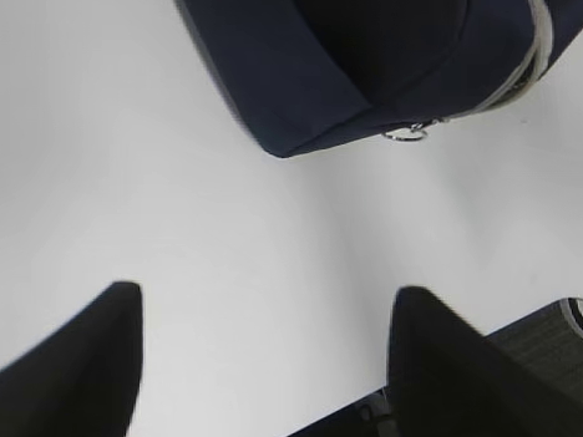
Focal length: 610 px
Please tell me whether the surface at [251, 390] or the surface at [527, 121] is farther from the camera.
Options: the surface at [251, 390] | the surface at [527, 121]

the surface at [527, 121]

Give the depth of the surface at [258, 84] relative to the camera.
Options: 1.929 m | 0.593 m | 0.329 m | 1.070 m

0.329 m

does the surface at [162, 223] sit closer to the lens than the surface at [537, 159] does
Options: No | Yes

Yes

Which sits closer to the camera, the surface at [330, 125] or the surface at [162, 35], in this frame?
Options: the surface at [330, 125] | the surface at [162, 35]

the surface at [330, 125]

